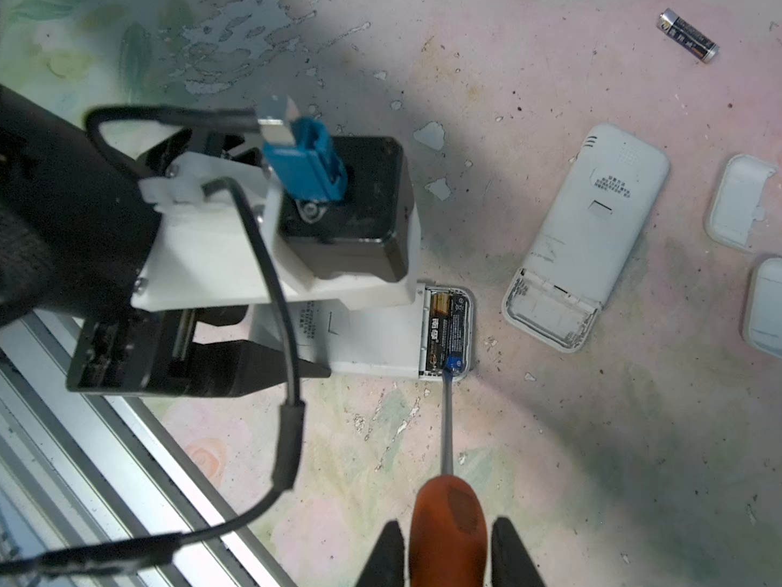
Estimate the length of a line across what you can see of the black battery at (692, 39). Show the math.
Real size ≈ 4.4 cm
Opposite edges: (660, 15), (714, 56)
Size in pixels = √((714 − 660)² + (56 − 15)²) = 68 px
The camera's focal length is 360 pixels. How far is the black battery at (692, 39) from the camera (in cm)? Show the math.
Depth = focal length × real size / size in pixels = 360 × 4.4 / 68 = 23.3 cm
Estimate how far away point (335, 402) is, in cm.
23.0
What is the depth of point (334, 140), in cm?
9.8
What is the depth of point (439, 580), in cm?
7.2
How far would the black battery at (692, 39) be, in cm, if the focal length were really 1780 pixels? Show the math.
Depth = focal length × real size / size in pixels = 1780 × 4.4 / 68 = 115.2 cm
